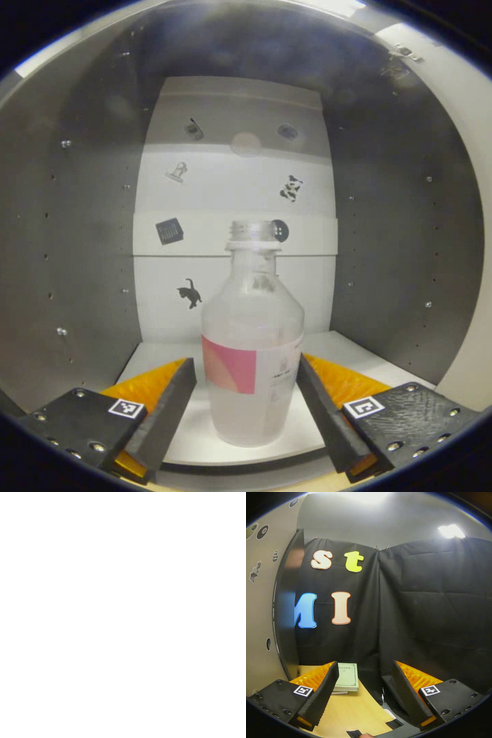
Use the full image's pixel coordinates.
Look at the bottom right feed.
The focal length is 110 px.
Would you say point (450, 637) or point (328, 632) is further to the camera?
point (328, 632)

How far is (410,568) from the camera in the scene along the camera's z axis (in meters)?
0.70

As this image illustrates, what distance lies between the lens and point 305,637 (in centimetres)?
69.7

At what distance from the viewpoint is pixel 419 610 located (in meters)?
0.67

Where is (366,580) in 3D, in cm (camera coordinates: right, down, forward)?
(-2.0, -34.0, 88.6)

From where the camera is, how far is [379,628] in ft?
2.78

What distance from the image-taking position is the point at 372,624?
878 mm

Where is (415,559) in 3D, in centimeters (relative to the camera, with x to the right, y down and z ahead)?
(35.4, -47.7, 66.5)

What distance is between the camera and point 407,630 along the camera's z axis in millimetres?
745

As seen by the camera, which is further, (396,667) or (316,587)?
(316,587)

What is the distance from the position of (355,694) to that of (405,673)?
52.1cm

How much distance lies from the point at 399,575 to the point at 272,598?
0.81m

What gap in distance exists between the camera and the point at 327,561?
0.75 meters

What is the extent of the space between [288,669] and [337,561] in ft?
2.98

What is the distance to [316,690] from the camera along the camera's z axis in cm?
6.3

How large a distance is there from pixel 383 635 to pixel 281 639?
689 mm
